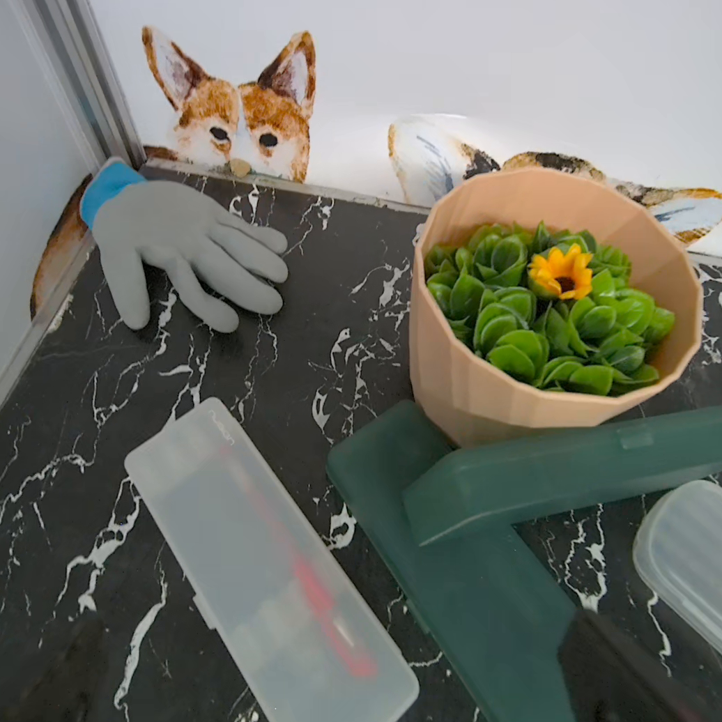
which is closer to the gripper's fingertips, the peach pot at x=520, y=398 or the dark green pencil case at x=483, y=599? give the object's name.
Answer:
The peach pot
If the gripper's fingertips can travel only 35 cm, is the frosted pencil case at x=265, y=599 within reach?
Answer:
Yes
